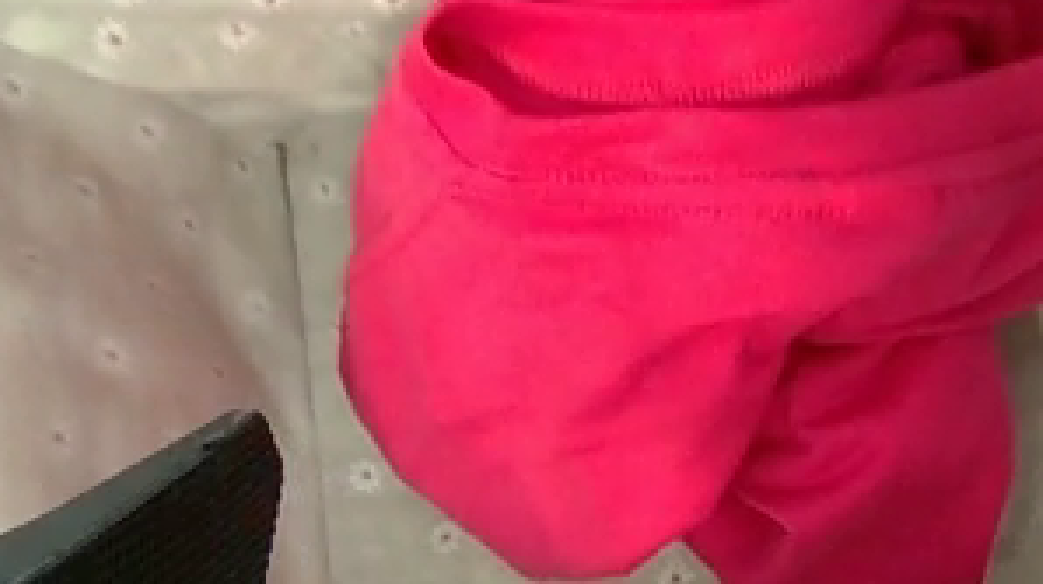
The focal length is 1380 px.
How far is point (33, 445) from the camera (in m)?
0.331
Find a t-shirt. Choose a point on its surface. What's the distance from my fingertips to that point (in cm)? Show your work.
Where the fingertips would meet: pixel (655, 448), depth ≈ 14.9 cm
T-shirt: pixel (729, 260), depth ≈ 32.9 cm
Forward = object depth - fingertip depth = 32.9 - 14.9 = 18.0 cm
Right of the fingertips ≈ 1.6 cm
Down from the fingertips ≈ -2.2 cm
Distance = √(forward² + right² + down²) = √(18.0² + 1.6² + (-2.2)²) = 18.2 cm
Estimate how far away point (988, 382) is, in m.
0.365
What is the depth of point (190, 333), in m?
0.405
